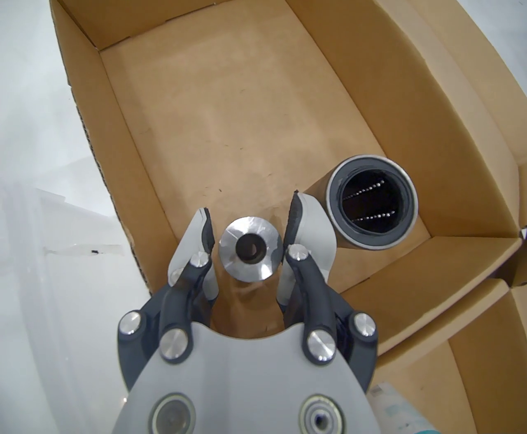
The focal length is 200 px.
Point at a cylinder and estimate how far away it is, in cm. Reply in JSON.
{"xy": [368, 198], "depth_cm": 12.5}
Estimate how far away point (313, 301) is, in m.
0.07
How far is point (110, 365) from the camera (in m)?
0.15
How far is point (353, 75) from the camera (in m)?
0.17
